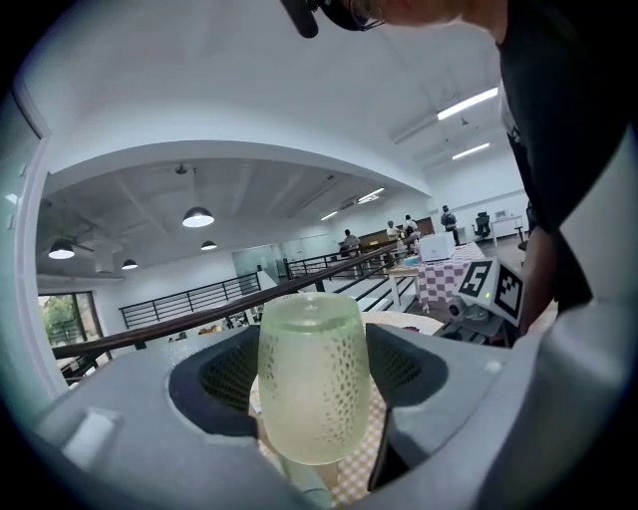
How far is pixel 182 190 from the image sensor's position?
2984 mm

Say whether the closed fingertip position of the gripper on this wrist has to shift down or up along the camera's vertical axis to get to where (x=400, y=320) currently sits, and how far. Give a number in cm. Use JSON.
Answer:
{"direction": "down", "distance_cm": 27.2}

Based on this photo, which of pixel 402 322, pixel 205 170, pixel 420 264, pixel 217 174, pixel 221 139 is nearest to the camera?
pixel 402 322

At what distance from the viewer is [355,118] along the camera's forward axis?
223.3 centimetres

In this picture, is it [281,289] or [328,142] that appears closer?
[281,289]

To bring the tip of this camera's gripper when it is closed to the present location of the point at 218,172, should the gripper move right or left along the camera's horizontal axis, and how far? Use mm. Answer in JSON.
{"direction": "left", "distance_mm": 2275}

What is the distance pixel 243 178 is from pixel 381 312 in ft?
14.038

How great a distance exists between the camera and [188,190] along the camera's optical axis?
122.43 inches

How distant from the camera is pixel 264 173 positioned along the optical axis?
12.024ft

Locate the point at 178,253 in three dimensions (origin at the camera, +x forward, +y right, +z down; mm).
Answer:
(4532, -5050, 55)

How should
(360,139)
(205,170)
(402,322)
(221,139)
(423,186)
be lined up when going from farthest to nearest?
(423,186) → (205,170) → (360,139) → (221,139) → (402,322)

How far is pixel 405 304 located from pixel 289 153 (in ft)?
8.241

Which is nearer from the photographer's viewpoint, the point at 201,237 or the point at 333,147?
the point at 333,147

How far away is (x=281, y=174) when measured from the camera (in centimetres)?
395.5

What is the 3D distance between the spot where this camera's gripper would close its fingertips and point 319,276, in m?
1.164

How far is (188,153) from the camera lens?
84.3 cm

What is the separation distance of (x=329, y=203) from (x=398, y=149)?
12.480ft

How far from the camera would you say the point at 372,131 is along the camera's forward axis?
2535 mm

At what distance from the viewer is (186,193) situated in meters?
3.176

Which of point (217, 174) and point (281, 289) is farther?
point (217, 174)

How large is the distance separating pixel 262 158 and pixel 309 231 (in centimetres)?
551.5

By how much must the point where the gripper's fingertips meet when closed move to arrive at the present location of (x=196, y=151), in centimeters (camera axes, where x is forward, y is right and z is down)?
(75.6, -91.9, -83.4)

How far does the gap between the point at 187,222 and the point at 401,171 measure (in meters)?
4.415

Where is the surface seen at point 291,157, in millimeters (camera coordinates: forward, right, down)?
(1380, -229, -959)

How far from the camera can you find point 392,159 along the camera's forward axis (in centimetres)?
280.7

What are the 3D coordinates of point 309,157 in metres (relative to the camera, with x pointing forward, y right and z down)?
(1.459, -0.050, -1.009)

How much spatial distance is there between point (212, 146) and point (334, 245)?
6.022 meters
